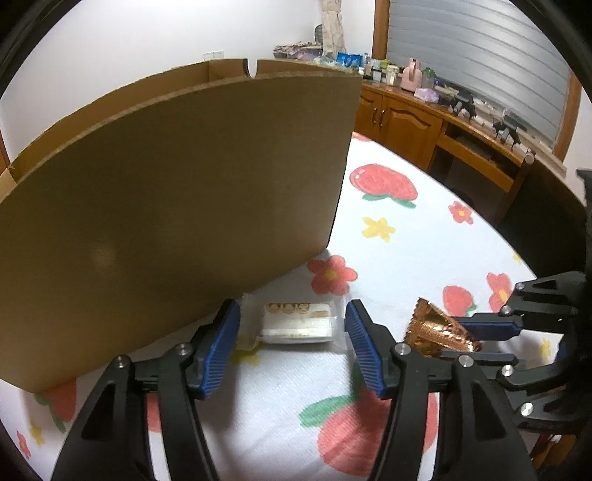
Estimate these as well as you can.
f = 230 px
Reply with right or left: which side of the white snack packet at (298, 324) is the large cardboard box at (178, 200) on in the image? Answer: Left.
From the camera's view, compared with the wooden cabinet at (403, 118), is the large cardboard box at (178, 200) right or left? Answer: Left.
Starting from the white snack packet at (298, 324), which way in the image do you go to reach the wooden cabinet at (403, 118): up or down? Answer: Up.
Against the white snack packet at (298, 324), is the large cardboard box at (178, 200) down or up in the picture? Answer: Up.
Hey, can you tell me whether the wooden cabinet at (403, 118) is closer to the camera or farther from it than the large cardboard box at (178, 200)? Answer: Farther.
